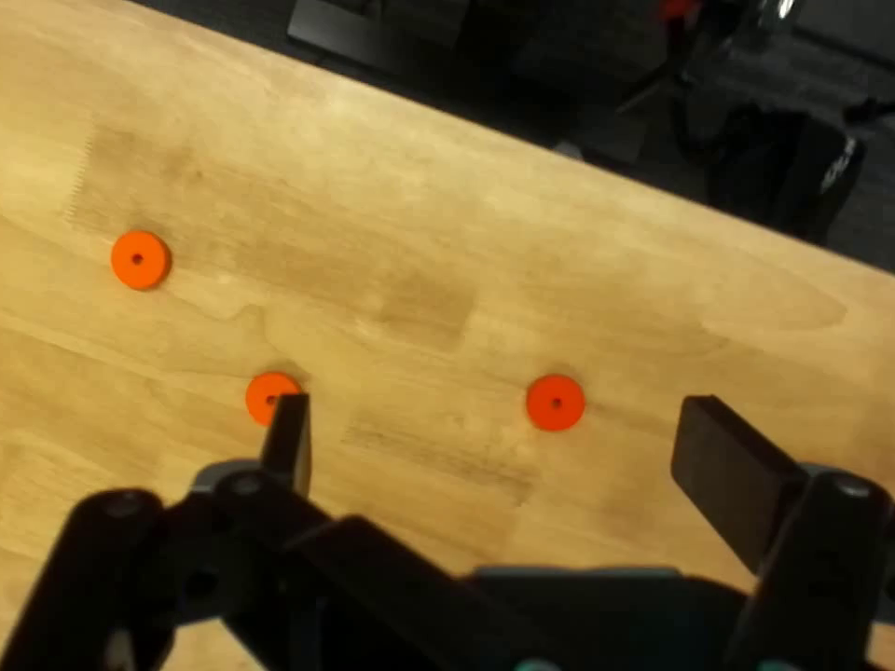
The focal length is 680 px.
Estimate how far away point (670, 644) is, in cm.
8.3
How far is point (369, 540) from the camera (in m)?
0.094
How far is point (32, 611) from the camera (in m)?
0.086
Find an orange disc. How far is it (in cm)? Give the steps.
Position in the image: (139, 250)
Edges: (119, 238), (160, 280)
Apparent span = sqrt((160 - 119)^2 + (280 - 238)^2) = 59 px
Real span: about 3.7 cm
Depth = focal length * real span / apparent span = 680 * 3.7 / 59 = 42.6 cm
